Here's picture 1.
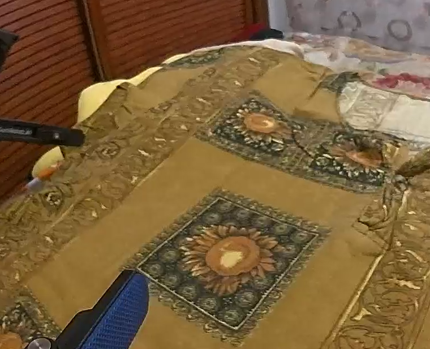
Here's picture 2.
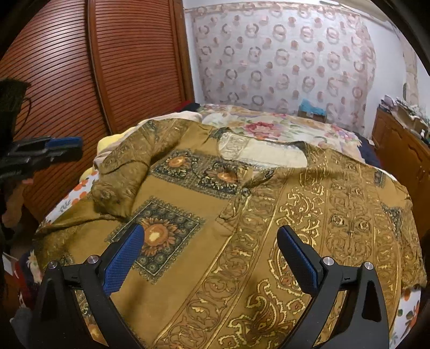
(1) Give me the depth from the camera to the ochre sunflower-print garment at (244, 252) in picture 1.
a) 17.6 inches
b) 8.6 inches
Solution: b
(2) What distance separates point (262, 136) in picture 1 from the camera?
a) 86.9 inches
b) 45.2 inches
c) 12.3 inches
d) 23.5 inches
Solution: c
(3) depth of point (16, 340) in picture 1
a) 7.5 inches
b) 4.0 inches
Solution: a
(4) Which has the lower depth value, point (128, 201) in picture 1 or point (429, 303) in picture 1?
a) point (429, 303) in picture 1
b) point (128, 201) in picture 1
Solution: a
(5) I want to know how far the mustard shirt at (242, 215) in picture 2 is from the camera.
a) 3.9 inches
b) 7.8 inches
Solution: b
